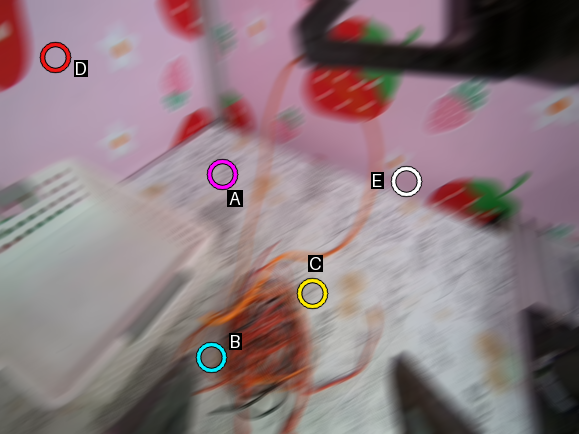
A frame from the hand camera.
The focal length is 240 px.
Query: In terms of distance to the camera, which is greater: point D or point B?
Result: point D
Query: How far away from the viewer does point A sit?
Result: roughly 20.7 inches
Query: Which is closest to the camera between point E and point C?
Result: point C
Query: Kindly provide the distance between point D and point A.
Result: roughly 11.2 inches
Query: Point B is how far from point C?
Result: roughly 6.2 inches
